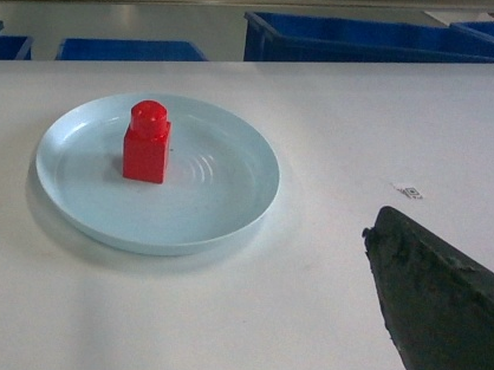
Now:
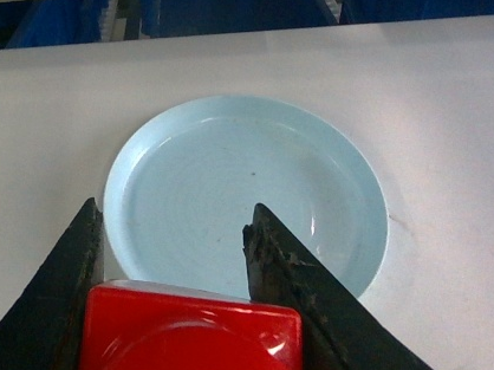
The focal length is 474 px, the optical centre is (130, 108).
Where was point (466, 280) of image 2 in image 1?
[315, 212]
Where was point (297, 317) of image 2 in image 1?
on the gripper
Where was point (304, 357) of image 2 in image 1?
on the gripper
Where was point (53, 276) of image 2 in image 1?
on the gripper
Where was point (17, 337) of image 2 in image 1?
on the gripper
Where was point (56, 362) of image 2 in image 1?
on the gripper
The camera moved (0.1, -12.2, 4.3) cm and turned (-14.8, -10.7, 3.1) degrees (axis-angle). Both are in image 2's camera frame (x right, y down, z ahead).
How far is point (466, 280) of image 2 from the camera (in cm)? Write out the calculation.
Match in image 1: (315, 212)
Lens distortion: small
Without the rotation = (315, 212) rotated by (14.8, 10.7, -3.1) degrees = (424, 78)
Parallax in y = 78 - 280 = -202 px
Pixels from centre = 78 - 108 = -30 px
Depth = (focal length · move down - pixels from centre · move ahead) / parallax = (474 · (-12.2) - (-30) · 4.3) / (-202) = (-5782.8 - (-129)) / (-202) = -5653.8 / (-202) = 28.0 cm
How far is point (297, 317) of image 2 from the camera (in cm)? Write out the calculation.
Match in image 1: it moves with the camera, so can't triangulate
Estimated depth ≈ 7.1 cm
